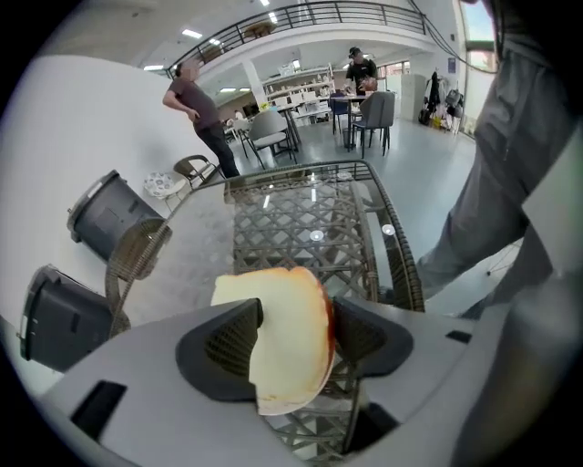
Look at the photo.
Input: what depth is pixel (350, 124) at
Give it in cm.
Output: It's roughly 164.7 centimeters from the lens.
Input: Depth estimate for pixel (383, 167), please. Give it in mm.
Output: Approximately 1525 millimeters.
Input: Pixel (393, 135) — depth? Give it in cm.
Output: The depth is 208.2 centimeters.
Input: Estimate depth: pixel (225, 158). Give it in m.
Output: Its depth is about 1.407 meters.
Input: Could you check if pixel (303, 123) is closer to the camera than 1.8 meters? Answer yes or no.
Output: no
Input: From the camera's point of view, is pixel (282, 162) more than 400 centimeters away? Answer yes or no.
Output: no
